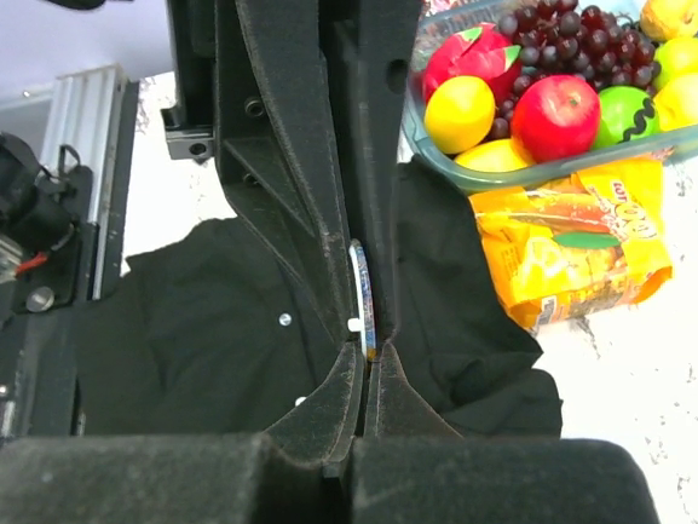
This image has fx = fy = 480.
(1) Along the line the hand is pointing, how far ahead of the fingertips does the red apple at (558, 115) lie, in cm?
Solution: 30 cm more.
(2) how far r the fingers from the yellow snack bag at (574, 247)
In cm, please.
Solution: Roughly 30 cm.
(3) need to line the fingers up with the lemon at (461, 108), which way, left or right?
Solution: Right, no doubt.
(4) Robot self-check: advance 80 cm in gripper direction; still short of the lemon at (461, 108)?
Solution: no
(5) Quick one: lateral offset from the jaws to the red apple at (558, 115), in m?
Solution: For the red apple at (558, 115): 0.15 m to the right.
